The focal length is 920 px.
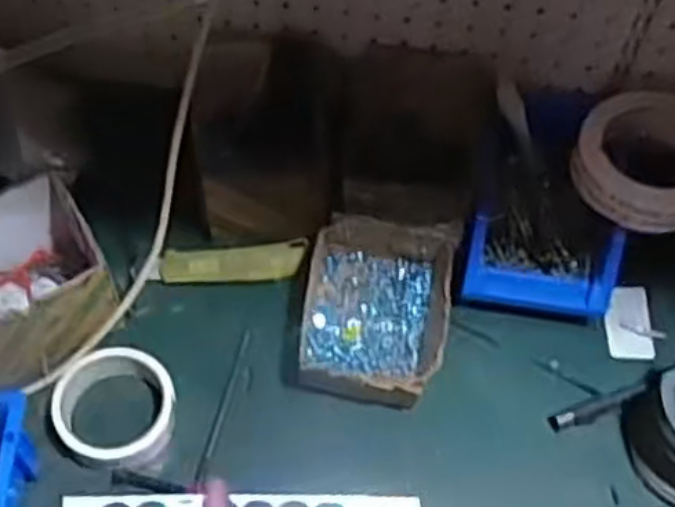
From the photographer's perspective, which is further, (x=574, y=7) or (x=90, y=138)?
(x=90, y=138)

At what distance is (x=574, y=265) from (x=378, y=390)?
0.199 m

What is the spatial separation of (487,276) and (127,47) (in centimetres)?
36.7

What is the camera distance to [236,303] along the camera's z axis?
2.473ft

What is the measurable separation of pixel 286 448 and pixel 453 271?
7.62 inches

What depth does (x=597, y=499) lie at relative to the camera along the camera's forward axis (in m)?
0.693

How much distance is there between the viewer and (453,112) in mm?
777

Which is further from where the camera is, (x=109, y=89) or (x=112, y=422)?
(x=109, y=89)

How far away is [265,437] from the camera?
28.06 inches

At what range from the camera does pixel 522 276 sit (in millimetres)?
753

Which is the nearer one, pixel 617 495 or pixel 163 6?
pixel 617 495

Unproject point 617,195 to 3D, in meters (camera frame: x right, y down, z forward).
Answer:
(0.205, -0.041, 0.709)

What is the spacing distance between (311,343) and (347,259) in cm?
8.7

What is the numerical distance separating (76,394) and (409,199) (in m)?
0.307

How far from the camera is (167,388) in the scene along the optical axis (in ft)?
2.280

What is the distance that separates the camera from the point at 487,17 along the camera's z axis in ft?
2.458

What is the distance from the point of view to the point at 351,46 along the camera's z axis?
0.793 metres

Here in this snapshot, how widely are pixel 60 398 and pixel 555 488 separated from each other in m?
0.382

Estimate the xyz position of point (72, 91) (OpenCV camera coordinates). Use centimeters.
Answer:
(-23.3, -14.0, 79.8)

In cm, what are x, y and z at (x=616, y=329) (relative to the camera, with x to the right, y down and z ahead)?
(22.4, 6.4, 76.8)

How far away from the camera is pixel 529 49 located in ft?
2.518
